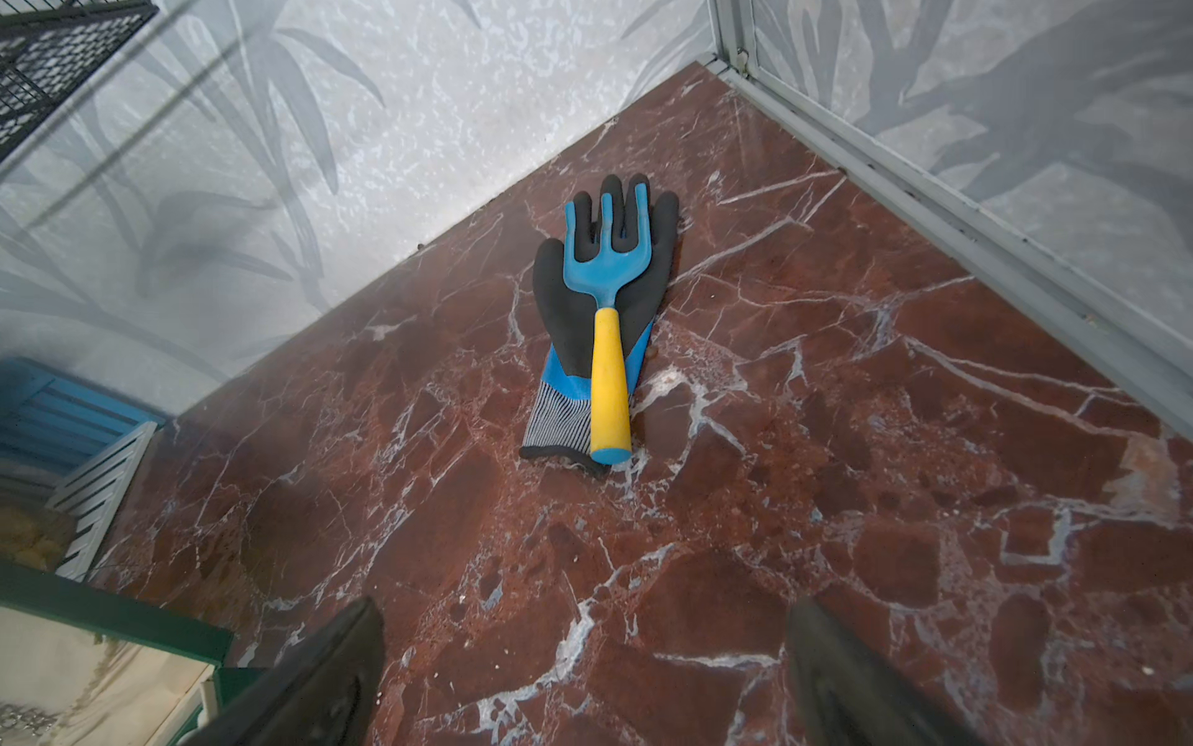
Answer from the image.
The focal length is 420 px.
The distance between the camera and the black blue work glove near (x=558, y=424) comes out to 11 inches.
